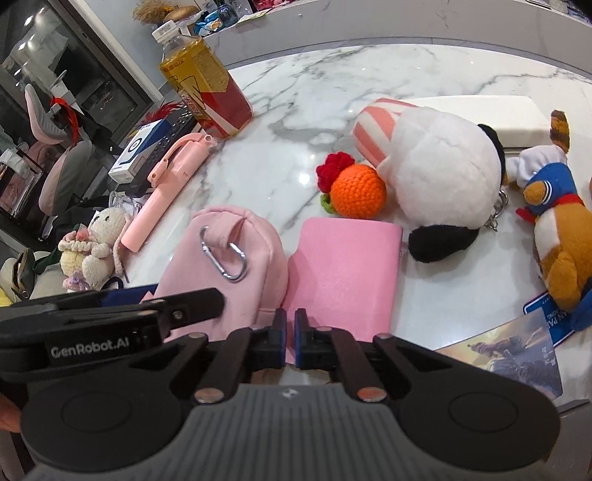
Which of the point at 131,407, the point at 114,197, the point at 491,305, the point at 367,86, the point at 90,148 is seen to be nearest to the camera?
the point at 131,407

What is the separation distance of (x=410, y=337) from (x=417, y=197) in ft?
0.264

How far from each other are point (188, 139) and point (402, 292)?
0.290 meters

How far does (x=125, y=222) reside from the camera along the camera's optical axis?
11.93 inches

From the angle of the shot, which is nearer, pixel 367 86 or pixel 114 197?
pixel 367 86

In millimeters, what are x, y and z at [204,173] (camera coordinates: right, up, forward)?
(-102, 90, 305)

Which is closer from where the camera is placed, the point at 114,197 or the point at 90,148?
the point at 114,197

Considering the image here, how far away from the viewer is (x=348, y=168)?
18.3 cm

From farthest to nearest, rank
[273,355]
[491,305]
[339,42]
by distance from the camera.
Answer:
1. [339,42]
2. [491,305]
3. [273,355]

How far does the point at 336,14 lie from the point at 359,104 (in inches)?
54.88

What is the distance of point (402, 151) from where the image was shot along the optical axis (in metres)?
0.138

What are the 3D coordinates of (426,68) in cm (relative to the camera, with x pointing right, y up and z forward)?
(16.7, 22.3, 25.4)

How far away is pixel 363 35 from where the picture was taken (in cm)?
113.8

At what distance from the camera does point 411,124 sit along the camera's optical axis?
129 mm

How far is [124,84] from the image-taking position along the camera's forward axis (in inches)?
70.12

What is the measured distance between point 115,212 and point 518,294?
0.411 m

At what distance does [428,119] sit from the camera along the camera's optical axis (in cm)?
12.3

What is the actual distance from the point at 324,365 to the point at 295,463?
53 mm

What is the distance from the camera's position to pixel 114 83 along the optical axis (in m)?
1.764

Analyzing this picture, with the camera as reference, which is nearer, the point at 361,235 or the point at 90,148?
the point at 361,235

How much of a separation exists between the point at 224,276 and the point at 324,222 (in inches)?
2.96

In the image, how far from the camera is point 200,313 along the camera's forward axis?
0.132m

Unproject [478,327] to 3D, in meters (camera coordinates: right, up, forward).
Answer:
(0.109, -0.045, 0.129)
